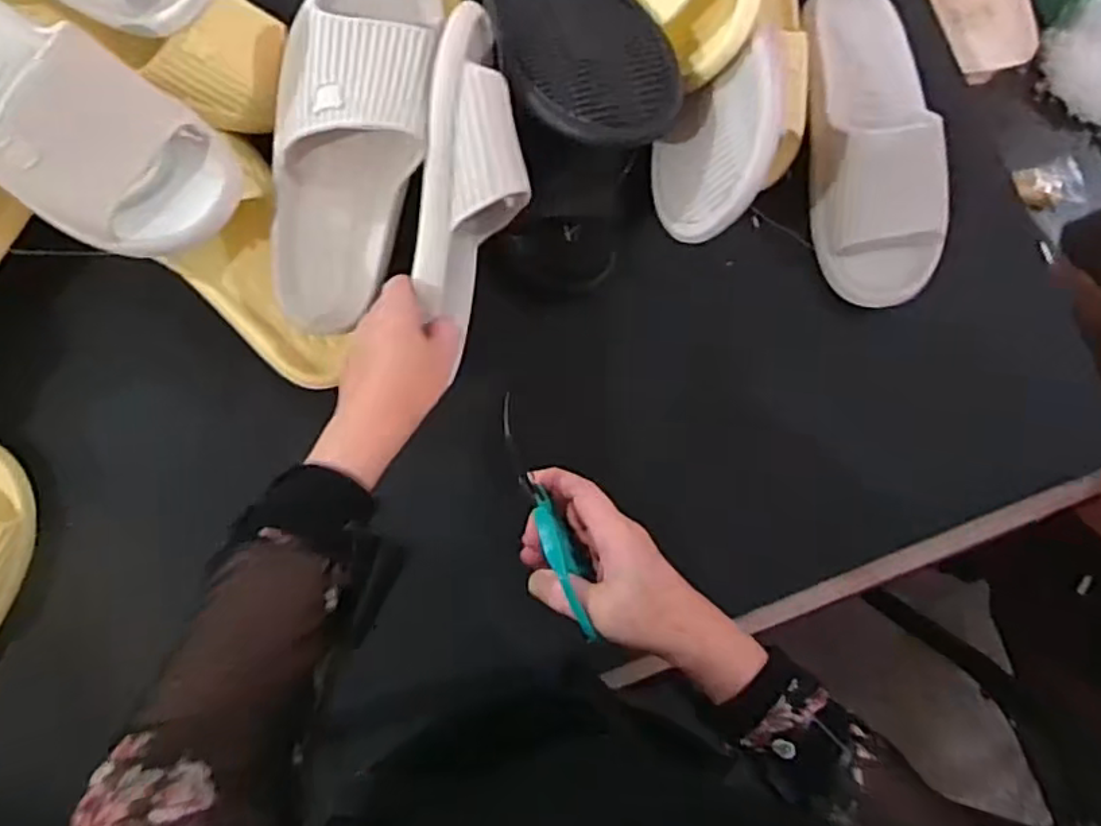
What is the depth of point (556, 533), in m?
0.471
